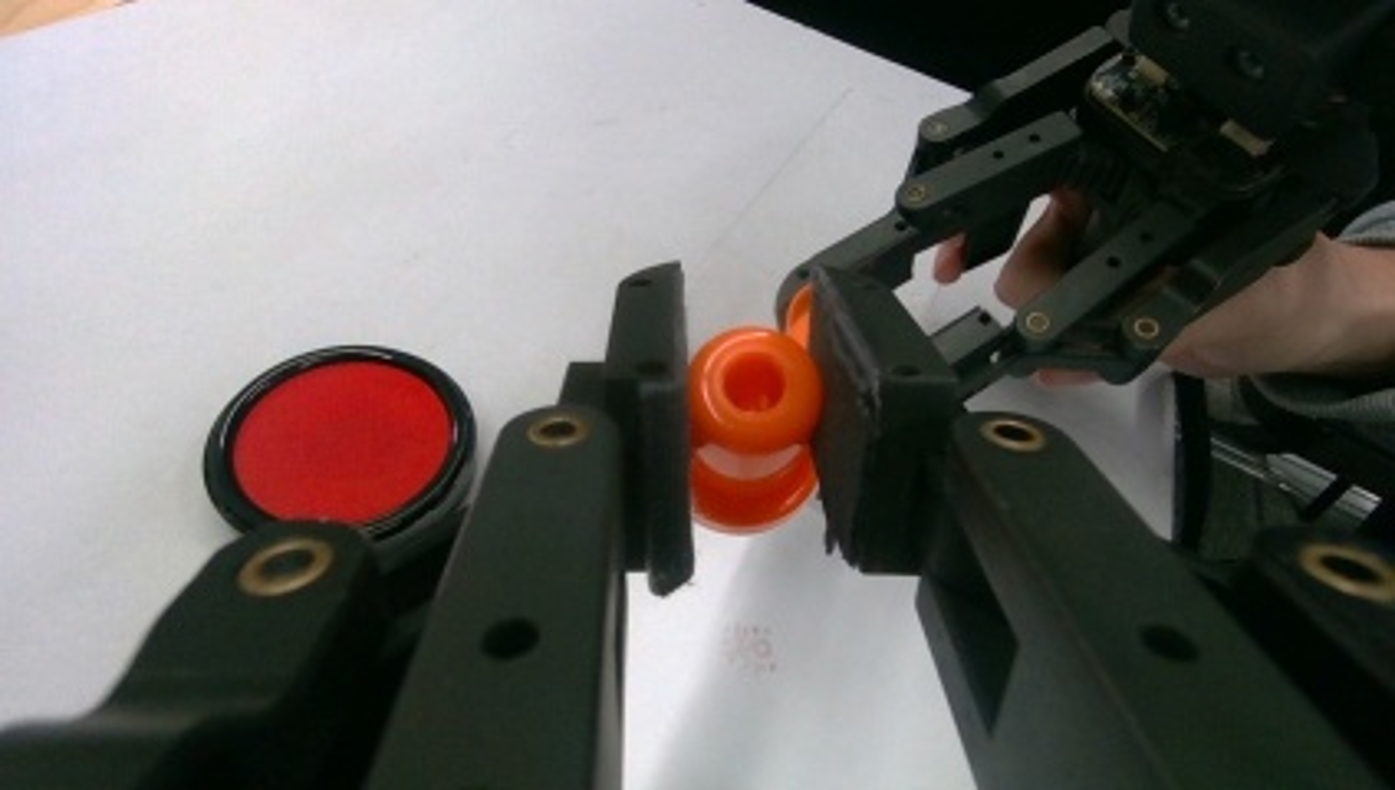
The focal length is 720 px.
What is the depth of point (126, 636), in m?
0.165
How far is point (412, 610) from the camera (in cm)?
6.9
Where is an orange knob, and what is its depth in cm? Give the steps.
Pixel: (751, 373)
Endpoints: (755, 327), (755, 531)
Apparent size = 531 - 327 = 204 px
True size ≈ 3.0 cm
Distance = focal length × true size / apparent size = 720 × 3.0 / 204 = 10.6 cm
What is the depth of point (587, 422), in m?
0.077
